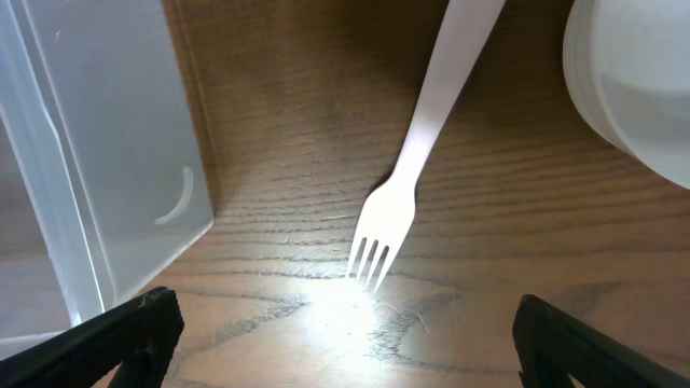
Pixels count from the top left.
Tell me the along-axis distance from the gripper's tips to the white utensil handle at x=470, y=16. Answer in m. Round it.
0.10 metres
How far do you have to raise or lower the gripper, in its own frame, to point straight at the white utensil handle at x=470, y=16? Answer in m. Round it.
0.08 metres up
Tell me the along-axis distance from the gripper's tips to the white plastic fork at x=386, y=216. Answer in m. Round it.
0.08 metres
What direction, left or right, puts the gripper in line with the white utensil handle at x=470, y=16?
right
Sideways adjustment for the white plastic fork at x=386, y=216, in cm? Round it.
2 centimetres right
